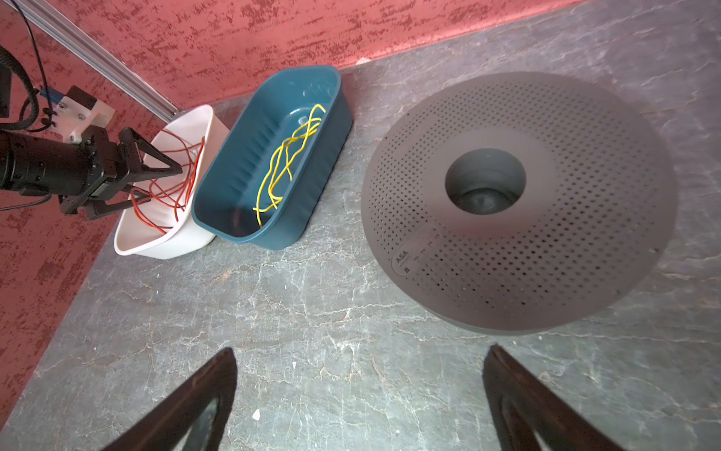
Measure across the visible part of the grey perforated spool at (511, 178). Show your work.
True size ≈ 19.3 cm
Edges: (479, 77), (558, 325)
Size in the image = √((558 - 479)² + (325 - 77)²) = 260 px
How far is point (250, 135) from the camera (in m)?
0.391
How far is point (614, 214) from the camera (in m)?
0.151
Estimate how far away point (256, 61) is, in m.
0.497
